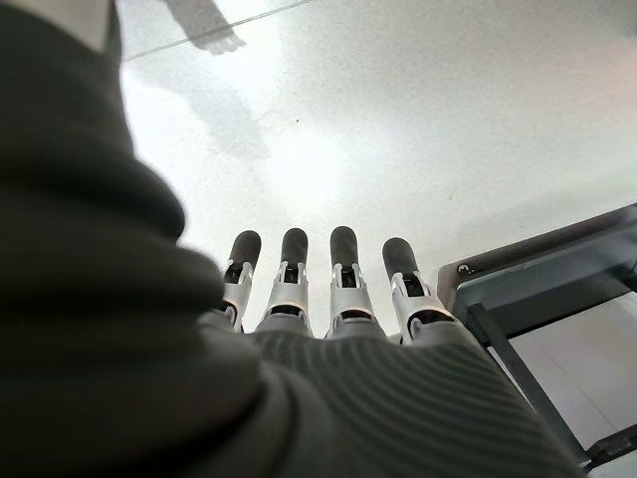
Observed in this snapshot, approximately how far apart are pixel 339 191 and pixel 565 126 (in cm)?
53.0

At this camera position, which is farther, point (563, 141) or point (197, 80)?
point (563, 141)

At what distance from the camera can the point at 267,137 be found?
535mm

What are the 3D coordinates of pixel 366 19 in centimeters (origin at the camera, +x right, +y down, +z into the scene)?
(11.9, -36.0, 47.7)

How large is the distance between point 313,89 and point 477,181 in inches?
17.11

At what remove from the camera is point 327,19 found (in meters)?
0.47

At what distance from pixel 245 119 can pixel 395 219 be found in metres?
0.39

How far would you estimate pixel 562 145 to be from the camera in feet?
2.19

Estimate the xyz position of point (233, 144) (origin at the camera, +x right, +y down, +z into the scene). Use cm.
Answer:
(-10.7, -17.4, 53.0)

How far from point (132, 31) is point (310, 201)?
394 mm

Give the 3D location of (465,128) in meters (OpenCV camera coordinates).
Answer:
(0.351, -0.230, 0.602)

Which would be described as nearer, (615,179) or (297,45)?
(297,45)

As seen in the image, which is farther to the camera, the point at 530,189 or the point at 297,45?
the point at 530,189

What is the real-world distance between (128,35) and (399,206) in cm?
57.6

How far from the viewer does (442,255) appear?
75.7cm

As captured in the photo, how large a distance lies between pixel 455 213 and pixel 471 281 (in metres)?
0.19

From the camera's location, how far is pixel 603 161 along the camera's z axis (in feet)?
2.36

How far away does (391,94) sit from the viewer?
1.772 feet

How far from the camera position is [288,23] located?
0.46 m

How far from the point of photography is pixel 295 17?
1.502ft

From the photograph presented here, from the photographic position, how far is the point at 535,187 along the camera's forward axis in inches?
28.06
